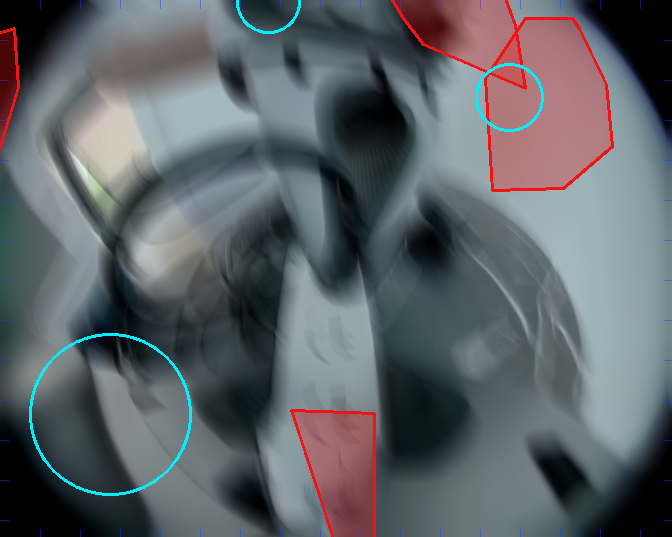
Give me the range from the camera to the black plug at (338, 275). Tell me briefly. The camera is 90 millimeters from the black plug at (338, 275).
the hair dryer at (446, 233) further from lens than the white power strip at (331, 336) yes
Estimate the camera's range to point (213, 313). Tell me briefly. It's roughly 127 millimeters from the lens.
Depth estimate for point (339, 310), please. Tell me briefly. 98 millimeters or so.
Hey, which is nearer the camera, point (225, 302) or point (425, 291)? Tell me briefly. Point (225, 302), by the look of it.
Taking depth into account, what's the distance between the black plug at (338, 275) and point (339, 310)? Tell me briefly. Looks like 24 millimeters.
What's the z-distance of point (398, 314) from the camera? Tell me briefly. I'd estimate 120 millimeters.
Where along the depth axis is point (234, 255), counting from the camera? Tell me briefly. That's 147 millimeters.
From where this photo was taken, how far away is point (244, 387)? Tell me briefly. Roughly 51 millimeters from the viewpoint.
